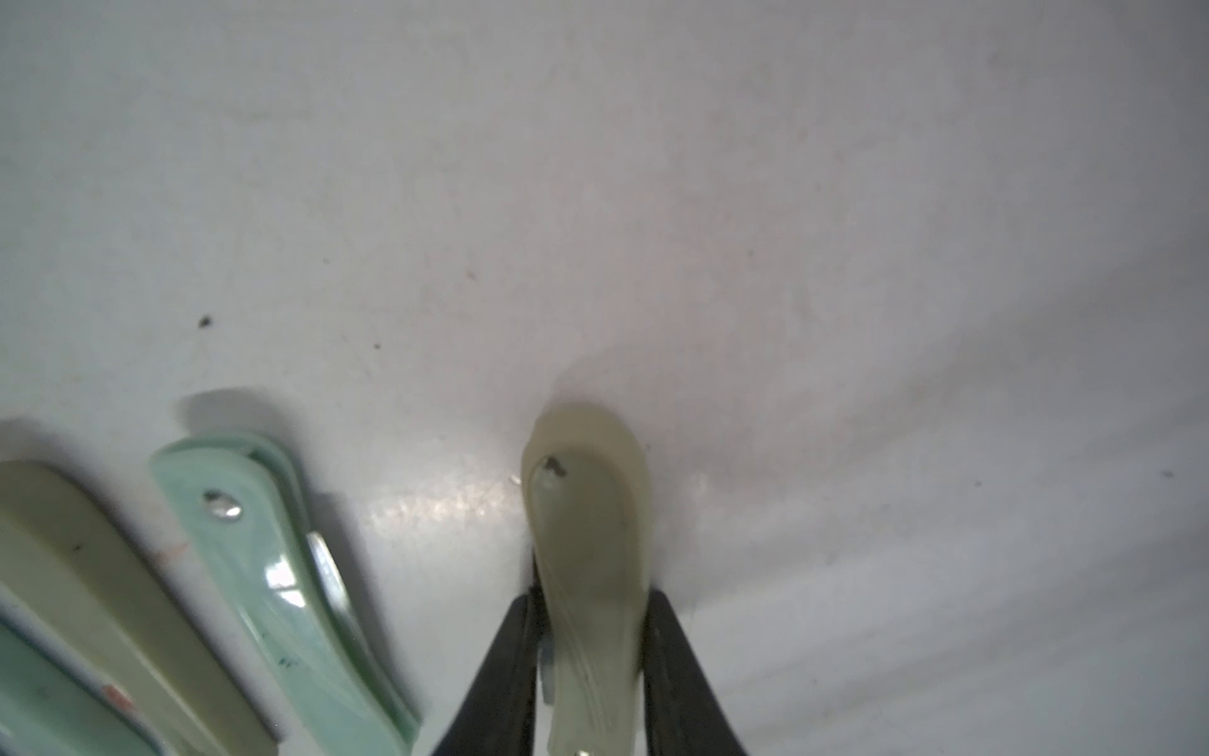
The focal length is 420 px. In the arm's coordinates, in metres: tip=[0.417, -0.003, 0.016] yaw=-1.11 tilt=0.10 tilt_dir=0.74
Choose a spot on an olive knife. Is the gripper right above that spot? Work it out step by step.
Olive knife: at (590, 525)
Going straight down, the gripper lands at: (589, 620)
Error right in the image ≈ 0.000 m
Error up in the image ≈ 0.032 m
Image right, in the arm's axes = (cos(yaw), sin(yaw)) = (cos(-1.11), sin(-1.11)) = (0.445, -0.896)
Image up, in the arm's axes = (-sin(yaw), cos(yaw)) = (0.896, 0.445)
Move = error right × image right + error up × image up = 0.000 × (0.445, -0.896) + 0.032 × (0.896, 0.445) = (0.029, 0.014) m
New position = tip + move = (0.417, -0.003) + (0.029, 0.014) = (0.446, 0.011) m
Distance to move = √(0.029² + 0.014²) = 0.032 m
Lined up (within 0.02 m)? 0.032 ≥ 0.02, so no
